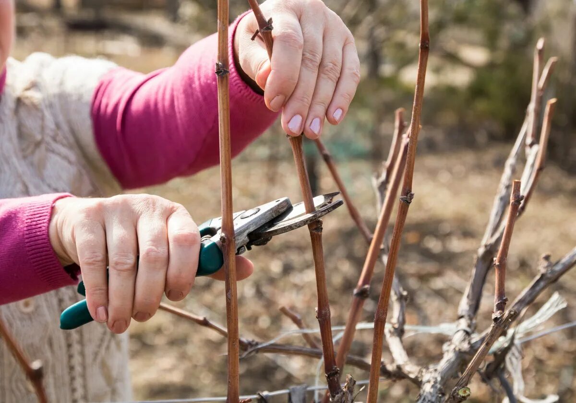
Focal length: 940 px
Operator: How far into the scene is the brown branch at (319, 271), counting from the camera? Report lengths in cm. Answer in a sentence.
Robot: Its depth is about 60.3 centimetres.
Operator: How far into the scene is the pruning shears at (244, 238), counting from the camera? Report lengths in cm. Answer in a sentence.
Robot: Its depth is about 63.0 centimetres.
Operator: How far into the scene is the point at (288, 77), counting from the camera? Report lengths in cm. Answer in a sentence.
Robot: Its depth is about 62.8 centimetres.
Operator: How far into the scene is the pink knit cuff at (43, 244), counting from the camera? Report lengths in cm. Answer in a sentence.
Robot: Its depth is about 63.3 centimetres.
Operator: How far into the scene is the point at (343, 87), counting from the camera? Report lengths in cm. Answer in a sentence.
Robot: Its depth is about 65.3 centimetres.
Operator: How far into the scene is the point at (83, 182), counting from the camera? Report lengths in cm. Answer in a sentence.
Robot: Its depth is about 92.8 centimetres.
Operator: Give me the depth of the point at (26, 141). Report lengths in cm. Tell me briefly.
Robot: Roughly 89.1 centimetres.
